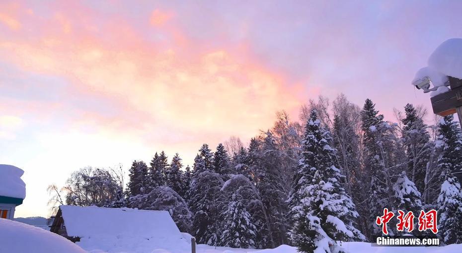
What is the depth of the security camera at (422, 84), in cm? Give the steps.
Opposite edges: (413, 84), (430, 84)
Physical size ≈ 28.3 cm
Size in pixels = 430 - 413 = 17 px
Focal length ≈ 290 px
Depth = focal length × physical size / size in pixels = 290 × 28.3 / 17 = 482.8 cm
